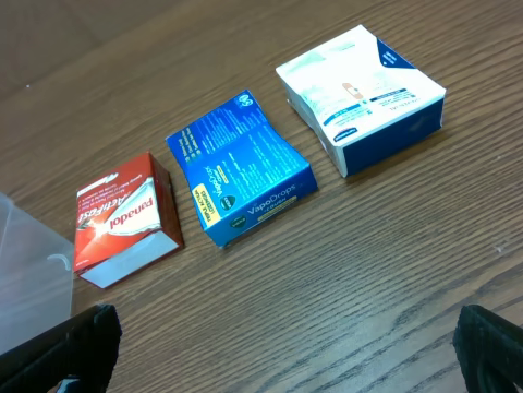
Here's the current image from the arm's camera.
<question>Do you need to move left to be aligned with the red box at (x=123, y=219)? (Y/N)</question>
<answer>Y</answer>
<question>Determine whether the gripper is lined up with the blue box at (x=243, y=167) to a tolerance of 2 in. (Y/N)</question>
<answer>Y</answer>
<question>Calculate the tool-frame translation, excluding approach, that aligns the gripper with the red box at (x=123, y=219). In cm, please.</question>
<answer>left by 11.6 cm, down by 5.1 cm</answer>
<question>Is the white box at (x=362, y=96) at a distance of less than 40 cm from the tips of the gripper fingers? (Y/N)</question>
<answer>Y</answer>
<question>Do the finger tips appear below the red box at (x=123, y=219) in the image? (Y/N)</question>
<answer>Y</answer>
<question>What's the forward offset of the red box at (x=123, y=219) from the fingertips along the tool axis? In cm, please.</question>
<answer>about 15.1 cm</answer>
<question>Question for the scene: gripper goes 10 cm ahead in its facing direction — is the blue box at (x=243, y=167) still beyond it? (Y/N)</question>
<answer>Y</answer>
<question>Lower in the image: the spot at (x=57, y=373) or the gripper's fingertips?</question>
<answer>the spot at (x=57, y=373)</answer>
